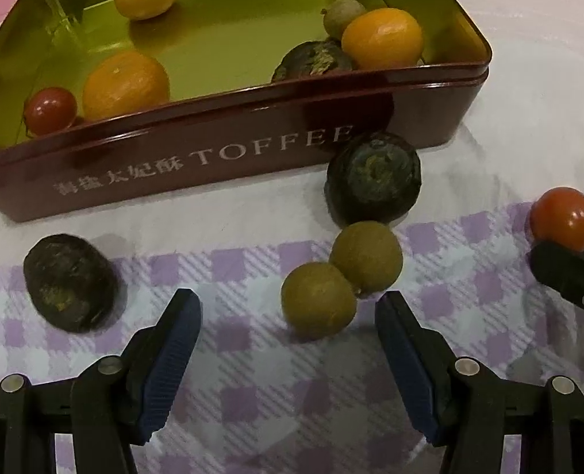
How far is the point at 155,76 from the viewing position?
0.133 metres

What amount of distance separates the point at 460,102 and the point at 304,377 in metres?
0.120

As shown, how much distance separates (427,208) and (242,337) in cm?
9.0

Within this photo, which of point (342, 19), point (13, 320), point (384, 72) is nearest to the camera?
point (384, 72)

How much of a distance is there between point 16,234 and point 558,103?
31.3 centimetres

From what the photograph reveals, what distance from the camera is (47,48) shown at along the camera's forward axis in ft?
0.581

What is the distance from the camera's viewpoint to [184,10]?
0.186 meters

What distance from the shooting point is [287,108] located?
0.109m

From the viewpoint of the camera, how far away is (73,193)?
12.7 centimetres

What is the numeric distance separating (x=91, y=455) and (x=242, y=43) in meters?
0.193

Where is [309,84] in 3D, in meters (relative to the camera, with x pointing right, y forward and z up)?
(0.005, 0.101, 0.046)

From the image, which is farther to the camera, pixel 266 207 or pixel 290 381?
pixel 266 207

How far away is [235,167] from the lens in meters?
0.136

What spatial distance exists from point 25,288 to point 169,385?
97mm

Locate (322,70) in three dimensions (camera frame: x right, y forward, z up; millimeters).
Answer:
(12, 130, 66)

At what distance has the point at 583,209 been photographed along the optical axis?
0.364 ft

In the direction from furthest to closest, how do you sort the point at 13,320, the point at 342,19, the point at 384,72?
the point at 342,19
the point at 13,320
the point at 384,72

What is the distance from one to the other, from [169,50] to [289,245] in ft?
0.438

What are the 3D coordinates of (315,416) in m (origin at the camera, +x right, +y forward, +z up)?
(0.008, 0.115, -0.064)

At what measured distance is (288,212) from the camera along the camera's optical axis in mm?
140

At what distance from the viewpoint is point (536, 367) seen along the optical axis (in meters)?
0.116

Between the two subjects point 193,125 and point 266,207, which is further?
point 266,207

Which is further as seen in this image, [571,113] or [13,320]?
[571,113]
